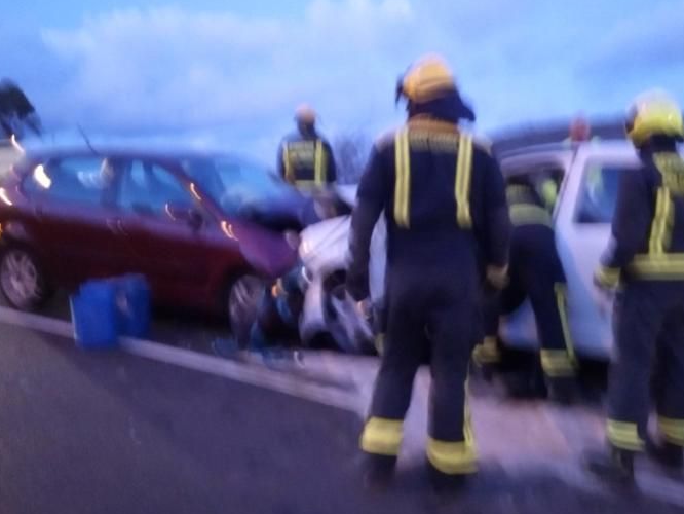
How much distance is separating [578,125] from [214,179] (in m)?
3.18

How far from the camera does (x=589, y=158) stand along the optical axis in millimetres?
6331

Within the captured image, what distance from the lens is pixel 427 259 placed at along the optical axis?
461 cm

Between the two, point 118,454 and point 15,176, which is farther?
point 15,176

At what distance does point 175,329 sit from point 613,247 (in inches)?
174

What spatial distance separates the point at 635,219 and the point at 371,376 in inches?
102

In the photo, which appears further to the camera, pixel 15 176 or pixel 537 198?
pixel 15 176

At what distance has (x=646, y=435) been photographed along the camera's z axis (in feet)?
16.6

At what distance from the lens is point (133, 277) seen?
7880 mm

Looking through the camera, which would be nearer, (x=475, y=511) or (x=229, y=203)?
(x=475, y=511)

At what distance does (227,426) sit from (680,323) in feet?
8.39

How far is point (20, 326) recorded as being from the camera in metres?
8.22

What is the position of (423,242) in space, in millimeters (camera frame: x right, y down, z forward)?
(379, -69, 4623)

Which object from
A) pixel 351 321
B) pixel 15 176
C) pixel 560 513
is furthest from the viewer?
pixel 15 176

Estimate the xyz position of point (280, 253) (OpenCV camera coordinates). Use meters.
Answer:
(-0.46, -0.03, 7.63)

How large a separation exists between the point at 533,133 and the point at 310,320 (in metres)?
4.80

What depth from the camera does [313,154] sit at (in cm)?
1033

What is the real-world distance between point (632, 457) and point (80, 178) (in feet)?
18.3

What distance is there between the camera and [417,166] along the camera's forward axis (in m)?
4.55

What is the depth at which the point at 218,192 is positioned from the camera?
799cm

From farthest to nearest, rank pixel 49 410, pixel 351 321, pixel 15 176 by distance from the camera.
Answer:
pixel 15 176 → pixel 351 321 → pixel 49 410

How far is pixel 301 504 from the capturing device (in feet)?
15.1

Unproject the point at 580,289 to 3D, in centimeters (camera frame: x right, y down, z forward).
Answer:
(148, 20, 612)
